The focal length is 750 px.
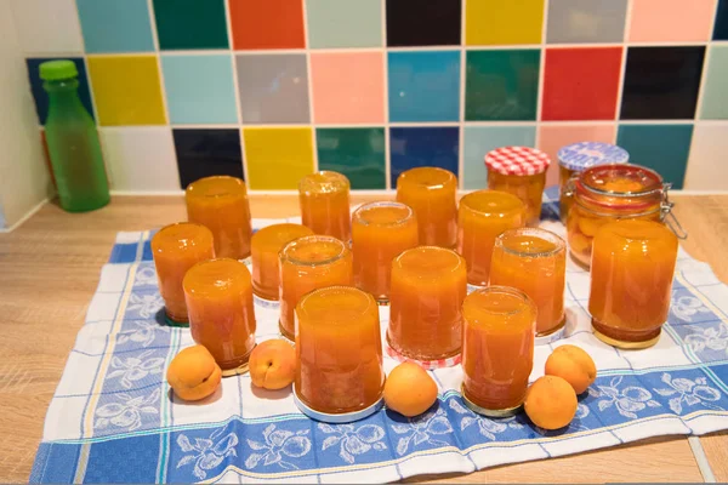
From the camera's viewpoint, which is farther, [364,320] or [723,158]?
[723,158]

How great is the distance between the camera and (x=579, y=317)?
114 cm

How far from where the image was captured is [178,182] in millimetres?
1598

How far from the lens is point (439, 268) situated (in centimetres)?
103

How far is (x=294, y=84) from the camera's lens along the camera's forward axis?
1.48 m

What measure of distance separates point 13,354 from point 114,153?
599 millimetres

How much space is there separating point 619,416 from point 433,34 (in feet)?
2.62

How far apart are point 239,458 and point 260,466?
28 mm

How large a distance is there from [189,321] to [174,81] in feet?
2.07

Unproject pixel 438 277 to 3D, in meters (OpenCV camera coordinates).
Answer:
(0.10, 0.05, 1.01)

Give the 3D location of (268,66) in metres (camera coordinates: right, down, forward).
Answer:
(-0.19, -0.35, 1.47)

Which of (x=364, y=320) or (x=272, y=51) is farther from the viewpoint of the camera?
(x=272, y=51)

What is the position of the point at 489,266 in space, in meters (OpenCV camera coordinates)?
(0.20, 0.04, 1.19)

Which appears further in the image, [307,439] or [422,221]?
[422,221]

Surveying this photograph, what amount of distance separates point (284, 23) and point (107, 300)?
615 mm

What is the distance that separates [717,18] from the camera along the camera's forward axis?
1373 millimetres

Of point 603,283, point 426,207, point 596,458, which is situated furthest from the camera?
point 426,207

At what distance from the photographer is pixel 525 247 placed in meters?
1.08

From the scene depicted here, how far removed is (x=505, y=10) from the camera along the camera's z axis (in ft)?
4.55

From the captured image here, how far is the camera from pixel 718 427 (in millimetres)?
907

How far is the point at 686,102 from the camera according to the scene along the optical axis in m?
1.44

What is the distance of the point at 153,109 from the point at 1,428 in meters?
0.77

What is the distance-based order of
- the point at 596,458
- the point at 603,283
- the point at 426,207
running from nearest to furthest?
the point at 596,458
the point at 603,283
the point at 426,207
